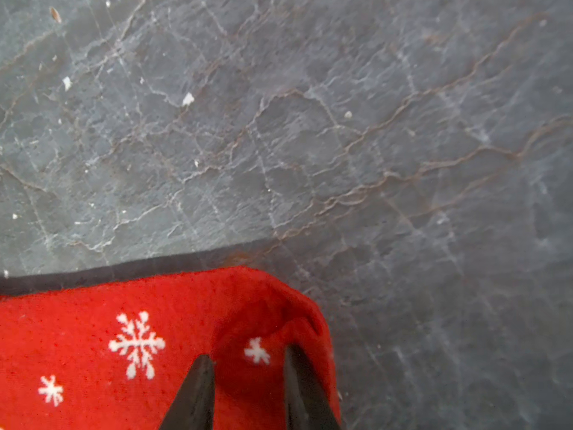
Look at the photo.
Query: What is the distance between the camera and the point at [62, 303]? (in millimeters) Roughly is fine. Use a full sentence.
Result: The point at [62, 303] sits 101 millimetres from the camera.
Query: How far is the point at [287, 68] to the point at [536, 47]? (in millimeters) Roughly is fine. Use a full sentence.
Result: distance from the point at [287, 68] to the point at [536, 47] is roughly 66 millimetres
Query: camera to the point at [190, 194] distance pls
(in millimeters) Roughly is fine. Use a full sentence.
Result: From the viewpoint of this photo, the point at [190, 194] is 101 millimetres away.
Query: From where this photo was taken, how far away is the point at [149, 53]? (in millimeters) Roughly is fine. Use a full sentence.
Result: Along the camera's viewing axis, the point at [149, 53] is 99 millimetres out.
